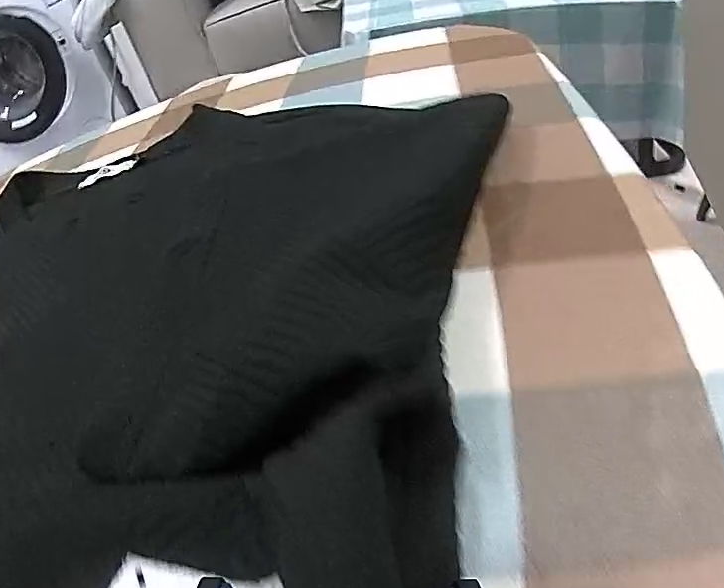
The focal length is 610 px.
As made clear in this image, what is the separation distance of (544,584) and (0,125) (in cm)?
260.7

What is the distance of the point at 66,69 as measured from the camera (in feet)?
6.53

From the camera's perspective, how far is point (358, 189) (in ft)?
0.95

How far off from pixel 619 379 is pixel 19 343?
26.4 centimetres

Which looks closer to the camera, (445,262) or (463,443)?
(463,443)

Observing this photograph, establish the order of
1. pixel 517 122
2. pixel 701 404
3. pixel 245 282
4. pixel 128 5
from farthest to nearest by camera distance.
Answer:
pixel 128 5, pixel 517 122, pixel 245 282, pixel 701 404

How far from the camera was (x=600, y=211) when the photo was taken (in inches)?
10.59

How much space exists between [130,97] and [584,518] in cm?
232.5

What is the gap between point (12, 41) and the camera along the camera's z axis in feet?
6.39

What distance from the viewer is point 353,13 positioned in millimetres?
1154

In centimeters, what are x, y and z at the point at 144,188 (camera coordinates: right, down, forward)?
(-13.5, -7.2, 36.3)

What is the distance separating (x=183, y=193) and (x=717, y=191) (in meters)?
0.80

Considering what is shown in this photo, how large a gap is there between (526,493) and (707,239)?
0.95m

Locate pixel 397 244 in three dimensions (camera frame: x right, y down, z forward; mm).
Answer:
(14, -20, 244)

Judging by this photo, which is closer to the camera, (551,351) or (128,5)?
(551,351)

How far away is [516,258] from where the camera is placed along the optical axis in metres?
0.25

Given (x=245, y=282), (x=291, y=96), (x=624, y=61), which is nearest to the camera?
(x=245, y=282)

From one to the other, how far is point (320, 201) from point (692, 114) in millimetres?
873

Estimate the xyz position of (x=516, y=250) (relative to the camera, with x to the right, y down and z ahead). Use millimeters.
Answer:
(67, -21, 258)

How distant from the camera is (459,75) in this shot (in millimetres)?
440

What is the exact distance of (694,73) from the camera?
2.711ft

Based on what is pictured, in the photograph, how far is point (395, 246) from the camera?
0.797 feet

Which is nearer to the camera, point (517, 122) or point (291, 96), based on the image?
point (517, 122)
